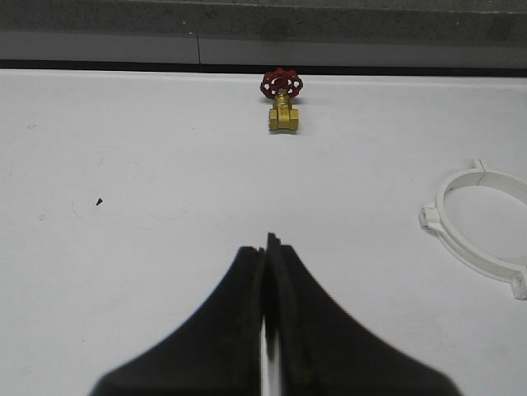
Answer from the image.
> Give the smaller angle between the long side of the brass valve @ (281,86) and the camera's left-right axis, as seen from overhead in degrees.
83
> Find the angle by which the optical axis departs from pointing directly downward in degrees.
39
